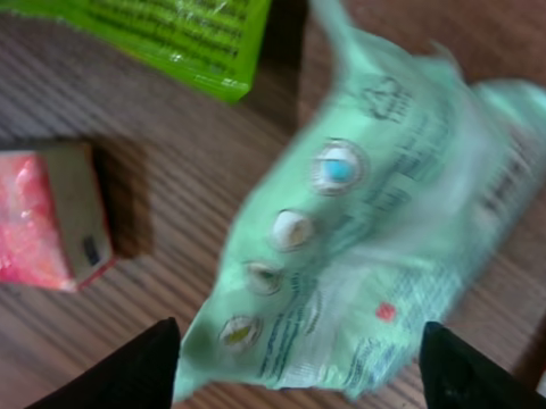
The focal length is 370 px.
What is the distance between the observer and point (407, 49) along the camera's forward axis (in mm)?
113

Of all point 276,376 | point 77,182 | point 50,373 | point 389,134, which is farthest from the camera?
point 50,373

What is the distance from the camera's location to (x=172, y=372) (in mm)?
93

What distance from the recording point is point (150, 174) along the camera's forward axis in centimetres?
14.9

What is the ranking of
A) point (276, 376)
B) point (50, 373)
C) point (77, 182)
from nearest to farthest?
1. point (276, 376)
2. point (77, 182)
3. point (50, 373)

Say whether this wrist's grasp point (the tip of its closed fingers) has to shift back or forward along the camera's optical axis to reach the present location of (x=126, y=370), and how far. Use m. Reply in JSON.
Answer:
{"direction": "back", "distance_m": 0.025}

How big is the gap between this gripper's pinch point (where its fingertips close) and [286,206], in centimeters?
3.4

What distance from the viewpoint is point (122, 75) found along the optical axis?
14.2 centimetres

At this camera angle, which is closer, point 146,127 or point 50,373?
point 146,127

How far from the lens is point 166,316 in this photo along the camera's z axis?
164 millimetres

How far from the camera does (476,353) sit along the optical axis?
70 millimetres

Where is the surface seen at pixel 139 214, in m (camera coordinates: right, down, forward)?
(-0.054, 0.004, 0.155)

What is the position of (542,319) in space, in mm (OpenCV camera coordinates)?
(94, 40, 121)

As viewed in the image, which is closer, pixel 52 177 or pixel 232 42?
pixel 232 42

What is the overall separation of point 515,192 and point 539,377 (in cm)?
7.2

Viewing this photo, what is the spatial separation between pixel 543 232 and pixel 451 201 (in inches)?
1.57

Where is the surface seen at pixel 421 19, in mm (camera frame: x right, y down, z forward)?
(46, -57, 110)

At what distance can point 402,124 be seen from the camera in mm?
90

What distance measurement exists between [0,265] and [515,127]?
0.591ft

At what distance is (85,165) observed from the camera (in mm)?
144

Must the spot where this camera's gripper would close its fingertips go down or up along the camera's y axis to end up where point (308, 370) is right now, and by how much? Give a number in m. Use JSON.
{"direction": "down", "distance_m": 0.019}

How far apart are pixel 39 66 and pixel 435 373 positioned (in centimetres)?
17.4

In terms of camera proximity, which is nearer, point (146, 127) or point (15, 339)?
point (146, 127)

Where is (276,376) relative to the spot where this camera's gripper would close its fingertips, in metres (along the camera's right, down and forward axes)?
(-0.005, 0.019, 0.019)

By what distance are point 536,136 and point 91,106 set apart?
0.157m

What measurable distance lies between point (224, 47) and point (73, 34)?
2.93 inches

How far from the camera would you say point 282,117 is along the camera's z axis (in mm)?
129
